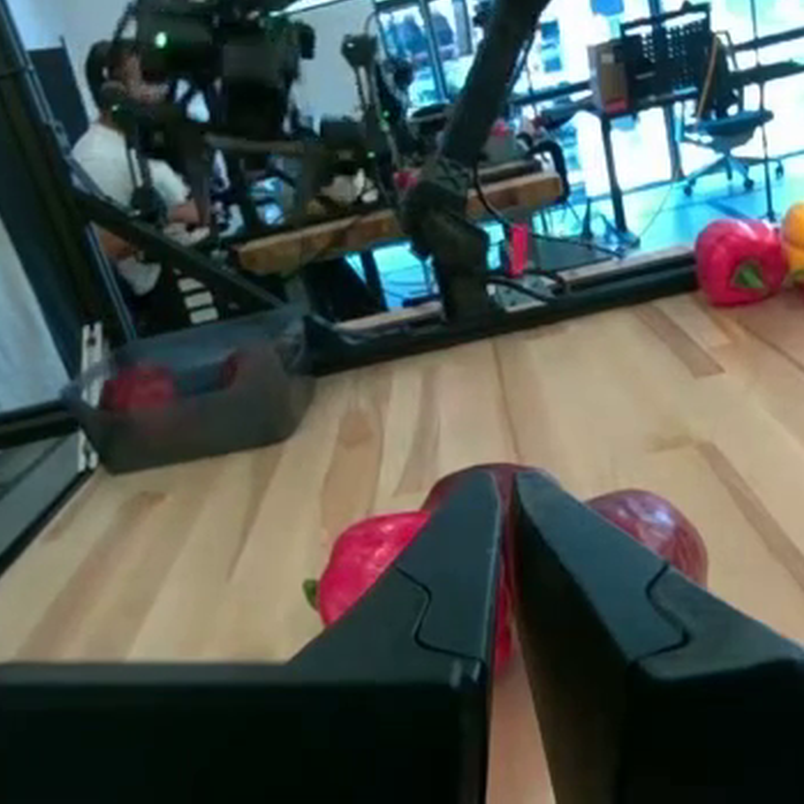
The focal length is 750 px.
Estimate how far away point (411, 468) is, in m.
0.535
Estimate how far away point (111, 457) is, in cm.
64.2
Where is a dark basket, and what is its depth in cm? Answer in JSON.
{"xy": [231, 365], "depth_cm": 63.3}
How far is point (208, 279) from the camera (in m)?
0.745
